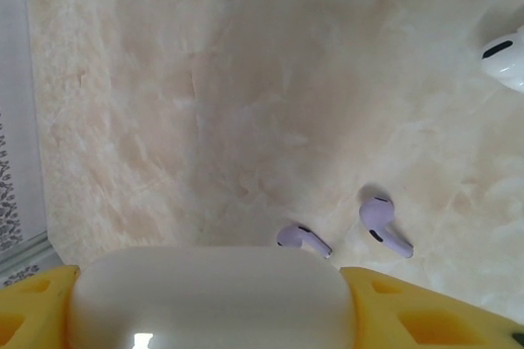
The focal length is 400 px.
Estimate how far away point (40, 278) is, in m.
0.09
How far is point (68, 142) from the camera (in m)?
0.50
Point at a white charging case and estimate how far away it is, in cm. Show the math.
Location: (159, 312)
Endpoints: (69, 313), (354, 313)
Apparent size = 354 - 69 = 285 px
True size: about 5.6 cm
Distance from the camera = focal length * true size / apparent size = 400 * 5.6 / 285 = 7.9 cm
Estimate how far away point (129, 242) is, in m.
0.47
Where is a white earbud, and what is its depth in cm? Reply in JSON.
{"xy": [507, 57], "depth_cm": 12.6}
